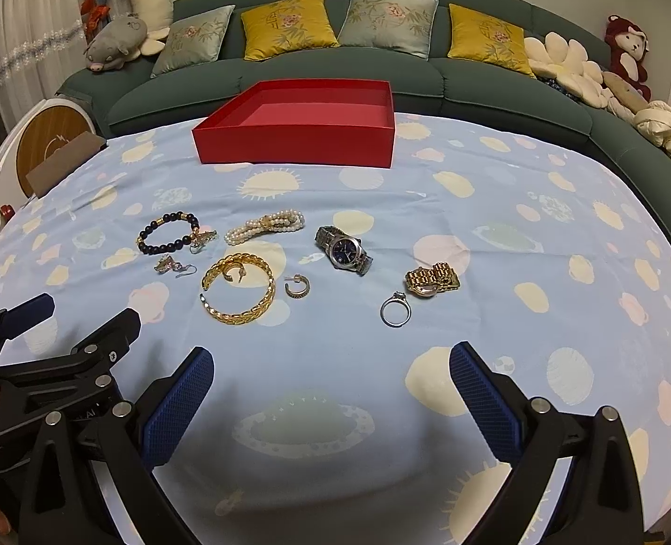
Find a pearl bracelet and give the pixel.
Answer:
(266, 228)

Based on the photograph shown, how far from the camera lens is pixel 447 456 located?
0.12 m

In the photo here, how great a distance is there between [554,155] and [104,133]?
1.63 metres

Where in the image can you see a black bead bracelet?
[167, 232]

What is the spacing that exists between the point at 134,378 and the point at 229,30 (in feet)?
5.26

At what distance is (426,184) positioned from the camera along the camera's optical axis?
11.12 inches

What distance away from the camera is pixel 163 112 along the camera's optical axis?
0.86 m

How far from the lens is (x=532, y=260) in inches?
8.42

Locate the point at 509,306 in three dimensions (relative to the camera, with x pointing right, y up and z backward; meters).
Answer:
(0.128, -0.026, -0.185)

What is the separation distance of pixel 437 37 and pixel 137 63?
59.42 inches

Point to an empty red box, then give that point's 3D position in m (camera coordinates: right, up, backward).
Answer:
(301, 126), at (-0.036, 0.154, -0.277)

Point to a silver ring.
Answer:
[396,310]

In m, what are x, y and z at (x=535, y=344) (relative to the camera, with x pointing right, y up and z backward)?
(0.141, -0.052, -0.164)

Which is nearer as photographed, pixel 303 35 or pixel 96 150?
pixel 96 150

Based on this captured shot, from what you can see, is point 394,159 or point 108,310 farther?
point 394,159

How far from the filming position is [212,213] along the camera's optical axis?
260 mm

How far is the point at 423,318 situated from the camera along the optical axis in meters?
0.18

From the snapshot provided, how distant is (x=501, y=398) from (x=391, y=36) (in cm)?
136.4

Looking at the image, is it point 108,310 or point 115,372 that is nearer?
point 115,372

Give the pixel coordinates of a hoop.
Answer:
(299, 286)

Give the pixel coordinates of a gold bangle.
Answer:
(240,295)

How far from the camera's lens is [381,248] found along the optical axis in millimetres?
225

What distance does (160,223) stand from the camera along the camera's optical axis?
10.00 inches
